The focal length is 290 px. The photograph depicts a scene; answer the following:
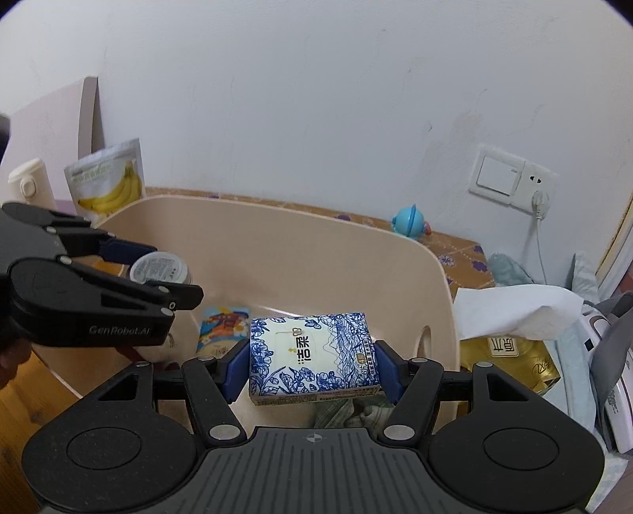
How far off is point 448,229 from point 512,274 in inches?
6.12

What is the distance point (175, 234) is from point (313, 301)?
0.535ft

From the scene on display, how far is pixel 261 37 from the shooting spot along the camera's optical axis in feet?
1.135

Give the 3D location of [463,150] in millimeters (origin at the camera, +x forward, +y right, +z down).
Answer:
(396, 237, -204)

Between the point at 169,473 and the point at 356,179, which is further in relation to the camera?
the point at 356,179

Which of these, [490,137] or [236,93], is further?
[236,93]

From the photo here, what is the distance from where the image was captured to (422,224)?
39.8 cm

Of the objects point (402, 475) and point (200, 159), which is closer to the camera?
point (402, 475)

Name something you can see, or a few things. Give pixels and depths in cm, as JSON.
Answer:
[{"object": "tissue pack", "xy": [312, 356], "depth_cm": 12.6}]

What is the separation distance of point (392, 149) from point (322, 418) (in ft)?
1.320

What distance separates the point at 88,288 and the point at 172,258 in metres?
0.096

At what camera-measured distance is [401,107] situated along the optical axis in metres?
0.380

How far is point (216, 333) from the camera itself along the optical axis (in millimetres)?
255

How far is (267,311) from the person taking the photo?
12.12 inches

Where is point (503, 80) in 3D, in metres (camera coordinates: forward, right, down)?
(0.304, 0.287, -0.300)

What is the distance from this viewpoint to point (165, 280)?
0.185m

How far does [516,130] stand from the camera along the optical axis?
0.346 meters

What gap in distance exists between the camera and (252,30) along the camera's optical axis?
338 mm
